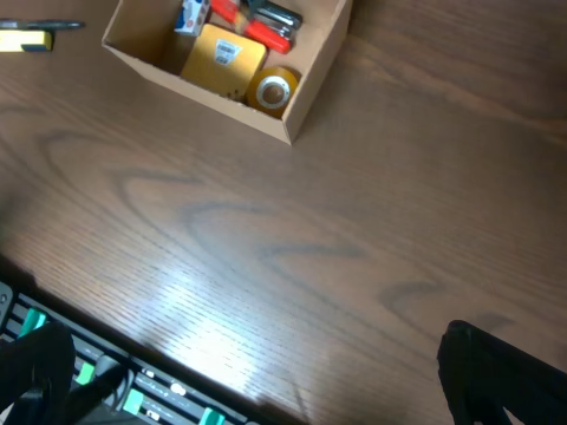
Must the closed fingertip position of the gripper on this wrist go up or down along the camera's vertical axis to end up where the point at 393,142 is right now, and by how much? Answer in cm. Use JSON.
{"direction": "up", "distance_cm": 10.9}

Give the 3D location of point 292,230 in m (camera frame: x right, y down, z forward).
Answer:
(0.008, 0.020, 0.422)

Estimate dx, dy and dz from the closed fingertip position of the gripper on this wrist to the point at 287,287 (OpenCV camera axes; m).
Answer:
(0.012, 0.047, 0.327)

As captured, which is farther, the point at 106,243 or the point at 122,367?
the point at 106,243

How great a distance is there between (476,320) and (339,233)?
0.163 meters

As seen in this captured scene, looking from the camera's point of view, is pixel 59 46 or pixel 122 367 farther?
pixel 59 46

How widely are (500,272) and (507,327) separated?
0.056 metres

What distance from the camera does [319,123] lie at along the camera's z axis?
0.423 metres

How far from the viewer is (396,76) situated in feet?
1.372

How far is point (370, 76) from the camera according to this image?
16.54 inches

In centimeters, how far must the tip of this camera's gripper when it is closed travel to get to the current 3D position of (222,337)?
35.3

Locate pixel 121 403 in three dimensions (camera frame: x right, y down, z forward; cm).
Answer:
(-18.1, 21.2, 41.0)

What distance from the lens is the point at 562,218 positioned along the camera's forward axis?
0.404 metres

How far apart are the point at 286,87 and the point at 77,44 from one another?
10.54 inches

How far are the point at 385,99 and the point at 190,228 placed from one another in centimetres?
25.5

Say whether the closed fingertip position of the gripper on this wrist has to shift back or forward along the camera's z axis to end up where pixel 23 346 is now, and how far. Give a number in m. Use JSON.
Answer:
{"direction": "back", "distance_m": 0.021}

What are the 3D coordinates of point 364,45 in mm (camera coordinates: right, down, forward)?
(86, -181, 421)

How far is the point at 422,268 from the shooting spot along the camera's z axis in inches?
16.23

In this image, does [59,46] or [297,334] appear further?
[59,46]

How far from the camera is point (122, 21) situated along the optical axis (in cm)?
33.7

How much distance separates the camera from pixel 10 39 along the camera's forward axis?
438 millimetres

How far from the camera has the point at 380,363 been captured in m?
0.413

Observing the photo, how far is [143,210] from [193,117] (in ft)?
0.402

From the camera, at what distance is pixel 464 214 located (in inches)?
16.15

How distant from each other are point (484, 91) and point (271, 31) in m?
0.231
